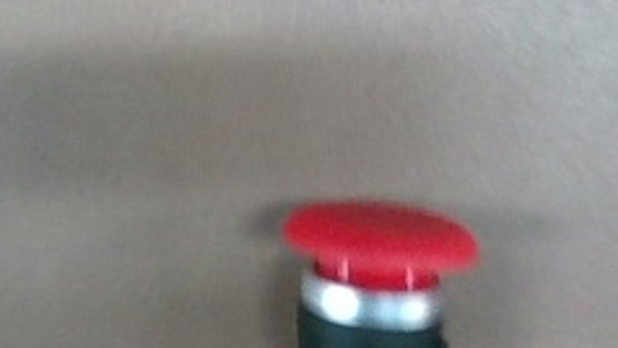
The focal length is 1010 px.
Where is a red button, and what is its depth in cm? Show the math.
Pixel: (383, 248)
Edge pixels: (292, 245), (476, 245)
Apparent size = 476 − 292 = 184 px
Real size ≈ 3.6 cm
Distance = focal length × real size / apparent size = 1010 × 3.6 / 184 = 19.8 cm
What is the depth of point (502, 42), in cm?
21.1
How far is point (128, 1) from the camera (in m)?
0.21
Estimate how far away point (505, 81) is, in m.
0.21
